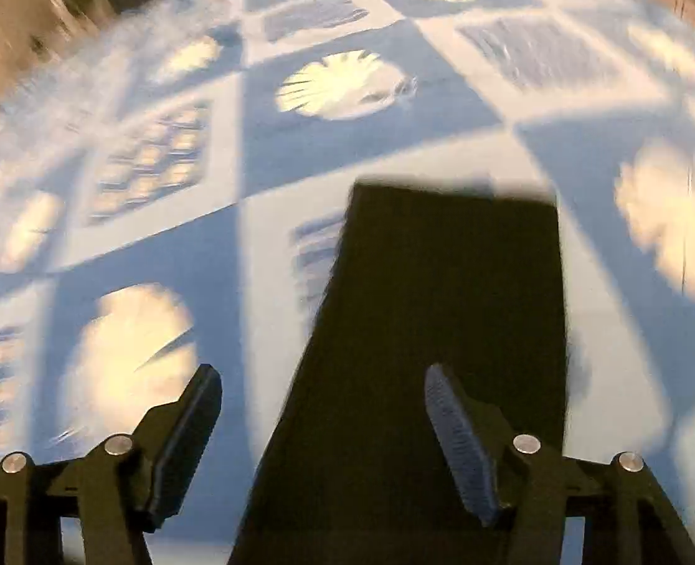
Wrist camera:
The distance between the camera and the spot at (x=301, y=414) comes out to 185 mm.
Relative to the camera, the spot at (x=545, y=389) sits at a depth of 172 mm.
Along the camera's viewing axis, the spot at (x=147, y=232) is 302 mm out.
